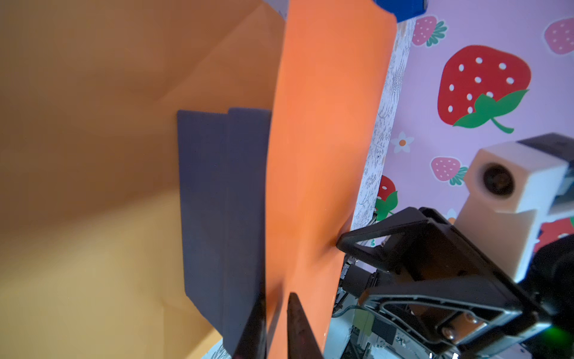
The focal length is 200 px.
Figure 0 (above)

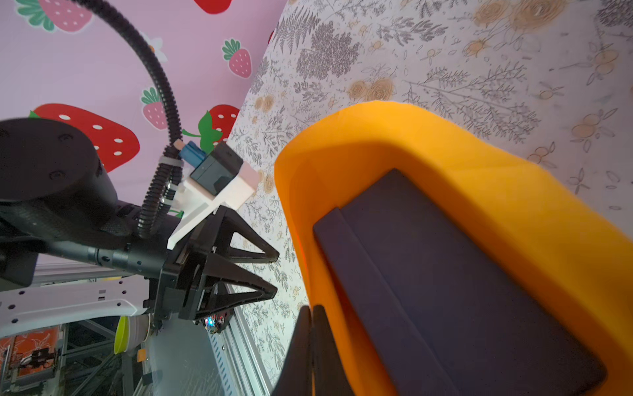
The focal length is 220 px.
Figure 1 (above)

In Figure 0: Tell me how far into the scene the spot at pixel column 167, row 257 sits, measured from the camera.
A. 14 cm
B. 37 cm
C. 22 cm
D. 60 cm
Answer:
A
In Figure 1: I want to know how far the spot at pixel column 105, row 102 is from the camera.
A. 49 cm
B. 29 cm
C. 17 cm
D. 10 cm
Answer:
A
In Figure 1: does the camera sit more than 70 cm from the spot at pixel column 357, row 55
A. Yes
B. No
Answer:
B
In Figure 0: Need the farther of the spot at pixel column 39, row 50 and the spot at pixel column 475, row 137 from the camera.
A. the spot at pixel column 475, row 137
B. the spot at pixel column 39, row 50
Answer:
A
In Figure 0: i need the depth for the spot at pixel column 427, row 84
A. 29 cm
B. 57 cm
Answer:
B
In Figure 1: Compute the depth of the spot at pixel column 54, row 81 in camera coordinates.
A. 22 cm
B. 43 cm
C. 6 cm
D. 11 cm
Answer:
B
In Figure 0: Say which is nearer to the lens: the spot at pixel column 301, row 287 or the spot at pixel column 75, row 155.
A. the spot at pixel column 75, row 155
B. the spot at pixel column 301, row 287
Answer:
A
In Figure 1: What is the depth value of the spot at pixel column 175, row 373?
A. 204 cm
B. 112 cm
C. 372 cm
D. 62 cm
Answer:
D
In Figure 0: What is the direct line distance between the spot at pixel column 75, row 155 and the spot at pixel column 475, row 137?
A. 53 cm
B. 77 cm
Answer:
B
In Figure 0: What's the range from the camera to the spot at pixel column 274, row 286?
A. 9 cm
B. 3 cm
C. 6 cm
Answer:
A
